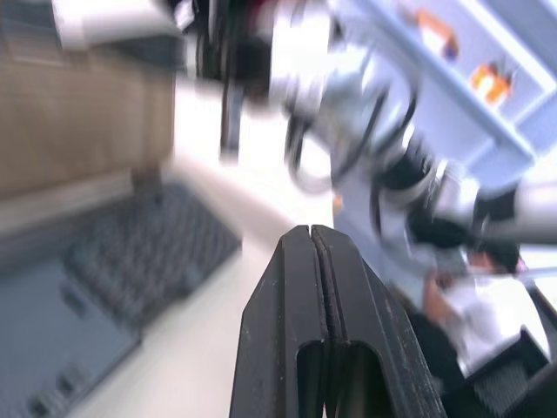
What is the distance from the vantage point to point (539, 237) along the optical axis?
313 mm

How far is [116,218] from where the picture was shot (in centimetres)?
24.3

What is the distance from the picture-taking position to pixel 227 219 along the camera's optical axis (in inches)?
13.02

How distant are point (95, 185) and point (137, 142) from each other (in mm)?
60

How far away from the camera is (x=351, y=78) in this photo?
0.271 metres

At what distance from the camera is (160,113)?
0.985ft

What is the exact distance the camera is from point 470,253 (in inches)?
14.20

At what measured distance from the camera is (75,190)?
0.236 m

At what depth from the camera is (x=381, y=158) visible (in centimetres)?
32.9

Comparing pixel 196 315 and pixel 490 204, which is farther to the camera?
pixel 490 204

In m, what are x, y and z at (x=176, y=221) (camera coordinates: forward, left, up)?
(0.281, 0.084, -0.009)

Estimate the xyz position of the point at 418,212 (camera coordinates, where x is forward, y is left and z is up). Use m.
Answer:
(0.355, -0.145, -0.003)

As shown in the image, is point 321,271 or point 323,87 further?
point 323,87

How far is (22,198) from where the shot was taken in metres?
0.206

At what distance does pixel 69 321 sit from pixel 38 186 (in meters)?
0.093

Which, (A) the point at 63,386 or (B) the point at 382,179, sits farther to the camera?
(B) the point at 382,179

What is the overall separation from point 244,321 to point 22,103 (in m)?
0.219

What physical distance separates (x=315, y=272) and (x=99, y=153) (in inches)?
9.77

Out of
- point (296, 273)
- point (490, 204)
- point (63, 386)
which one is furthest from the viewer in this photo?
point (490, 204)

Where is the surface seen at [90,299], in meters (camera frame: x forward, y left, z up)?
(0.196, 0.108, -0.051)

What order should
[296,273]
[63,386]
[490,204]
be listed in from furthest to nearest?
[490,204] > [63,386] > [296,273]

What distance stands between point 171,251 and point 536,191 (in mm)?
336

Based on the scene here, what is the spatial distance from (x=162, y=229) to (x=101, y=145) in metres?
0.080
